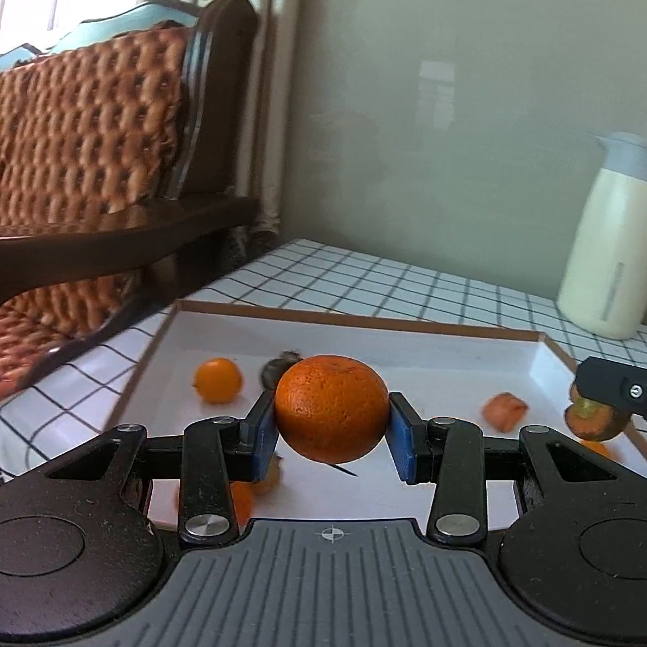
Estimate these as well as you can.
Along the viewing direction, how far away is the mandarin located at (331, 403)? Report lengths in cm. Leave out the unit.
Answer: 12.4
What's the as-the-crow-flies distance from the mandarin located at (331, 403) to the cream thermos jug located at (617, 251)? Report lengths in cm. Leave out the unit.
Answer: 50.0
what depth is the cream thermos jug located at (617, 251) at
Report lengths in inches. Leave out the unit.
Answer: 18.0
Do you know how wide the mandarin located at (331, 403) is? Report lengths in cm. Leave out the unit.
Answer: 3.5
